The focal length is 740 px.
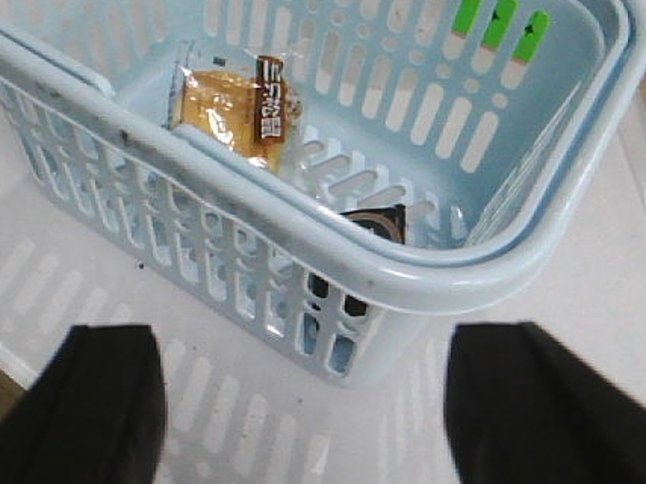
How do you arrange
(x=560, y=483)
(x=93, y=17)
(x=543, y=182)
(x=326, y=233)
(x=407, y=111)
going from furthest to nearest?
1. (x=407, y=111)
2. (x=93, y=17)
3. (x=543, y=182)
4. (x=326, y=233)
5. (x=560, y=483)

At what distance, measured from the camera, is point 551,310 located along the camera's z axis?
0.48m

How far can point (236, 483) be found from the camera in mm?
395

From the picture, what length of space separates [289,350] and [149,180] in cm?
12.6

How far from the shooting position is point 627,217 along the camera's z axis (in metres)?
0.53

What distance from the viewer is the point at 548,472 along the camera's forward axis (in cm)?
8.5

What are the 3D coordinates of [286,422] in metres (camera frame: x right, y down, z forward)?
(-0.020, 0.098, 0.415)

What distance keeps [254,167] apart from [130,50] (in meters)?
0.26

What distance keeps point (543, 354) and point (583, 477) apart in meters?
0.02

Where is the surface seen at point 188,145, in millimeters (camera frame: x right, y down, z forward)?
(-50, -36, 275)

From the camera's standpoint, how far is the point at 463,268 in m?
0.26

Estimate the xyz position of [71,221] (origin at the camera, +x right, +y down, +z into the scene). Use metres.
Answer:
(-0.158, -0.013, 0.462)

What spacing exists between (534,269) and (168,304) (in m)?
0.24

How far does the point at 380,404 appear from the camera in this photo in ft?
1.40

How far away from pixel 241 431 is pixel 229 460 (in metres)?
0.02

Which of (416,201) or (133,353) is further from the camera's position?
(416,201)

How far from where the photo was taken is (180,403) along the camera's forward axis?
412 millimetres

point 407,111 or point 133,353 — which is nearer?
point 133,353

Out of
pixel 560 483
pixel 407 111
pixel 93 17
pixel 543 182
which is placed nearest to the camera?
pixel 560 483

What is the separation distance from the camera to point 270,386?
0.42 metres

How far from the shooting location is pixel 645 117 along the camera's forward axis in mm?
572

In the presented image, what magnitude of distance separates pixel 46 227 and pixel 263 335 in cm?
15.5

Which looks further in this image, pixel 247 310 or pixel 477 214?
pixel 477 214
